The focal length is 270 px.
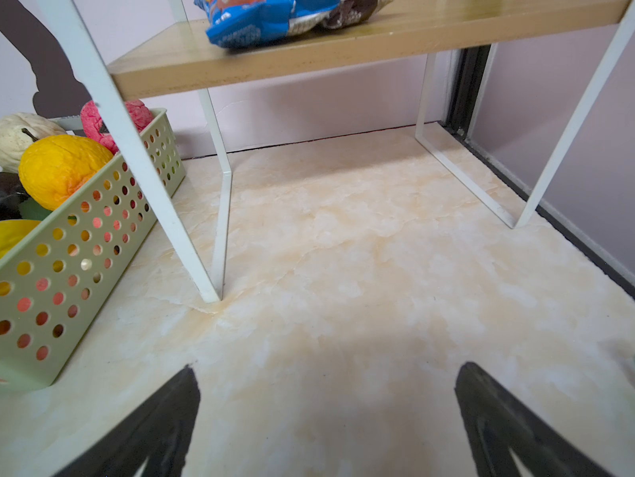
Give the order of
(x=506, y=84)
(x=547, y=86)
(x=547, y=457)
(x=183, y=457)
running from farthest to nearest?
(x=506, y=84)
(x=547, y=86)
(x=183, y=457)
(x=547, y=457)

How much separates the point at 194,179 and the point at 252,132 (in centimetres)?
13.6

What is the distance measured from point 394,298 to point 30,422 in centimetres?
25.5

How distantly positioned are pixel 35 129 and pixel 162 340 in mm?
274

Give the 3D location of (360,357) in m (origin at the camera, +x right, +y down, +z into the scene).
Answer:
(0.030, 0.076, 0.185)

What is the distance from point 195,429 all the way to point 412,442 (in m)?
0.13

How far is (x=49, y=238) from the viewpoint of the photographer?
189mm

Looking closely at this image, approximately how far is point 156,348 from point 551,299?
0.30 metres

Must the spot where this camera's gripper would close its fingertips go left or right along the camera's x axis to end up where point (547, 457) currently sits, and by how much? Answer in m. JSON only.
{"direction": "right", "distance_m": 0.047}

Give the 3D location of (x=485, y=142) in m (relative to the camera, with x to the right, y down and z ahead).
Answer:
(0.267, -0.144, 0.406)

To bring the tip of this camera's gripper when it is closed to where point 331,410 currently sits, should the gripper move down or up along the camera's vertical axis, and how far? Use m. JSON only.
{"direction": "down", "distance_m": 0.051}

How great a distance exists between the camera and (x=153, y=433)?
0.07 meters

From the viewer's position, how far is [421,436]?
0.499ft

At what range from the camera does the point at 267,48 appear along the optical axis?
124mm

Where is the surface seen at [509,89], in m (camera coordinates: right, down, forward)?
(0.265, -0.192, 0.348)

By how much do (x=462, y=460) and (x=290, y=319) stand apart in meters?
0.13

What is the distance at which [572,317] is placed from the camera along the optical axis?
0.19 meters

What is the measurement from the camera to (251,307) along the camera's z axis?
22.3 centimetres

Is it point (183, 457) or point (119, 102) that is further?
point (119, 102)

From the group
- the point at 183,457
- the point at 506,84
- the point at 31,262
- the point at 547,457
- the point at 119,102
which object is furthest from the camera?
the point at 506,84

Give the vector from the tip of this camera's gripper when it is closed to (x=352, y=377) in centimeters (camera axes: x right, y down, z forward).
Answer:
(2.1, 3.8, 8.1)

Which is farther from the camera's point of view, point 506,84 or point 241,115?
point 241,115

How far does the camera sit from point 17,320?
0.17m

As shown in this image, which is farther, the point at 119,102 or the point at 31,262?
the point at 31,262

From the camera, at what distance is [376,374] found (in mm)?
177

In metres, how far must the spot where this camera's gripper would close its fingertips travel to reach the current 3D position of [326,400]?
0.09

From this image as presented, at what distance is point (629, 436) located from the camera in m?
0.14
